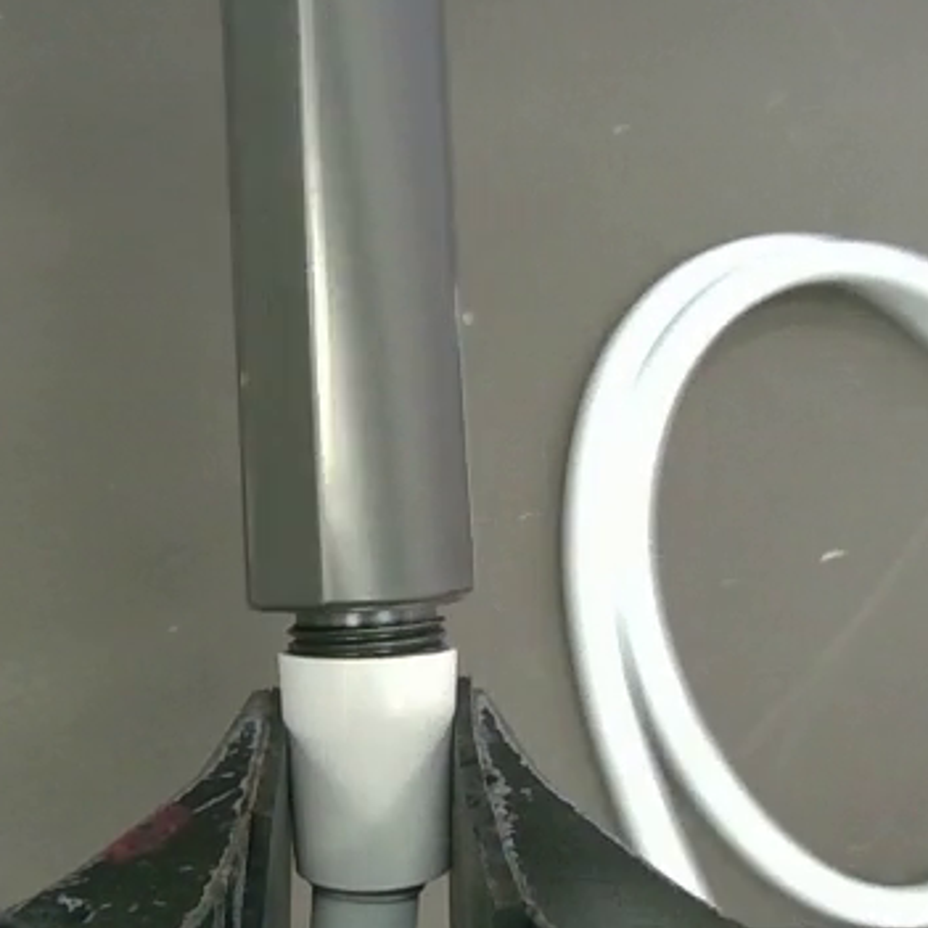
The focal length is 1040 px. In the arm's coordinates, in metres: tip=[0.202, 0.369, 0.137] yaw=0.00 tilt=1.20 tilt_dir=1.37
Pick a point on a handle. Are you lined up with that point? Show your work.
Handle: at (345, 278)
Going straight down, the gripper lands at: (152, 777)
Error right in the image ≈ -0.024 m, after correcting for the viewing angle (in raw pixels, the point is right of the landing spot)
Error up in the image ≈ 0.046 m
Image right, in the arm's axes = (cos(yaw), sin(yaw)) = (cos(0.00), sin(0.00)) = (1.000, 0.000)
Image up, in the arm's axes = (-sin(yaw), cos(yaw)) = (0.000, 1.000)
Move = error right × image right + error up × image up = -0.024 × (1.000, 0.000) + 0.046 × (0.000, 1.000) = (-0.024, 0.046) m
Goal = tip + move = (0.202, 0.369) + (-0.024, 0.046) = (0.178, 0.415) m
Length of the move = √((-0.024)² + 0.046²) = 0.052 m
Lined up (within 0.02 m)? 0.052 ≥ 0.02, so no
